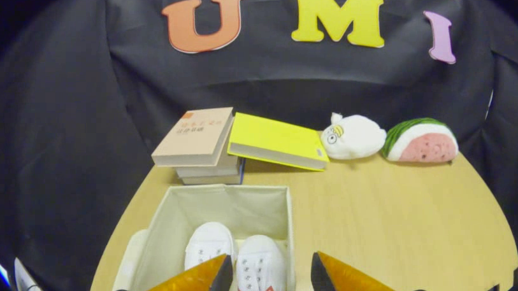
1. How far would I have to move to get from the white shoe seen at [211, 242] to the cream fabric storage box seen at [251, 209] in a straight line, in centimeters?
about 9.1 centimeters
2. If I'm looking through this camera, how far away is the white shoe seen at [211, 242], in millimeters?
about 297 millimeters
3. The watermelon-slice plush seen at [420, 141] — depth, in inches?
about 19.1 inches
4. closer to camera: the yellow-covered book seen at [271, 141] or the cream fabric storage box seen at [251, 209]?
the cream fabric storage box
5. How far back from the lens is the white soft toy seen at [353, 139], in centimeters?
about 52.0 centimeters
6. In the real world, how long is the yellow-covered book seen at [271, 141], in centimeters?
about 25.7 centimeters
